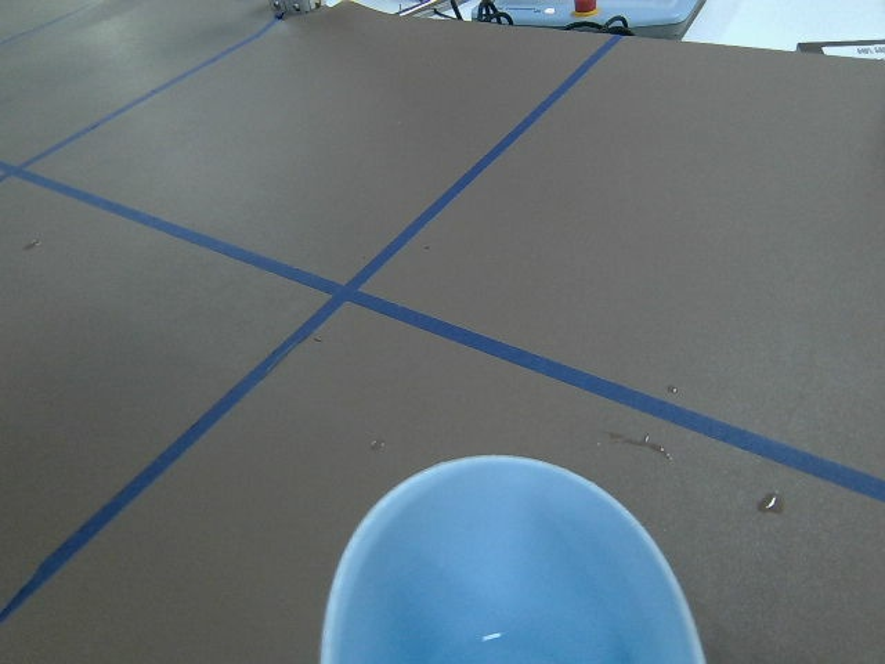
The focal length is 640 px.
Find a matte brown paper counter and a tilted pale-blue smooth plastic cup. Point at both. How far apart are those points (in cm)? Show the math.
Matte brown paper counter: at (622, 181), depth ~ 42.6 cm
Tilted pale-blue smooth plastic cup: at (512, 567), depth ~ 18.3 cm
Gap in the image plane ~ 19.5 cm
Depth gap = 42.6 - 18.3 = 24.3 cm
Distance = sqrt(gap in the image plane**2 + depth gap**2) = sqrt(19.5**2 + 24.3**2) = 31.2 cm
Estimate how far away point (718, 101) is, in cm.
48.5
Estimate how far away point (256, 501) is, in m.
0.285
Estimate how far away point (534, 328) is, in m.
0.338
